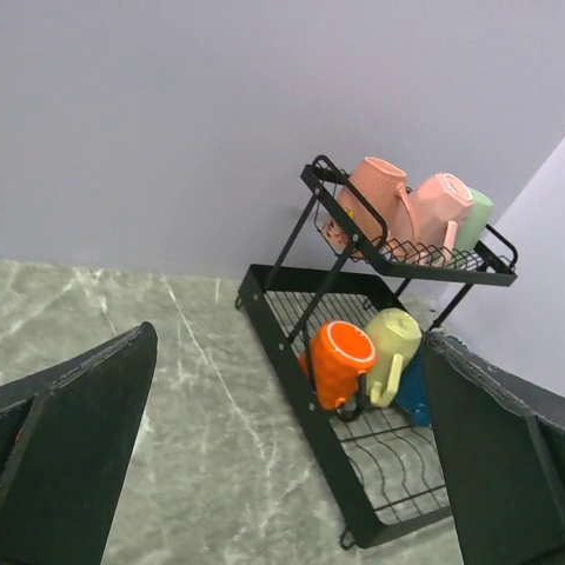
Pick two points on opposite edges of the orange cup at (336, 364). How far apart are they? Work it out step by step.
True span ≈ 6.8 cm
Edges: (311, 349), (358, 378)
Span in the image = √((358 - 311)² + (378 - 349)²) = 55 px
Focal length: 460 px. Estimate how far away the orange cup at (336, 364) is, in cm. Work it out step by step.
Depth = focal length · true span / span in the image = 460 · 6.8 / 55 = 56.9 cm
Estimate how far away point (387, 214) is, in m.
0.526
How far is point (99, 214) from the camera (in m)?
0.603
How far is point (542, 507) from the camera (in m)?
0.073
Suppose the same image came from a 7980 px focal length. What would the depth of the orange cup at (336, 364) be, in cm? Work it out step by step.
Depth = focal length · true span / span in the image = 7980 · 6.8 / 55 = 986.6 cm
